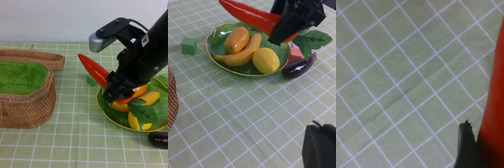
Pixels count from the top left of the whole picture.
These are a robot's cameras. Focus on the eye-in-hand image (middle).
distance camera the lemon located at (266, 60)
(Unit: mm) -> 546 millimeters or so.
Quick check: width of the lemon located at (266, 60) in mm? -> Maybe 64 millimeters.
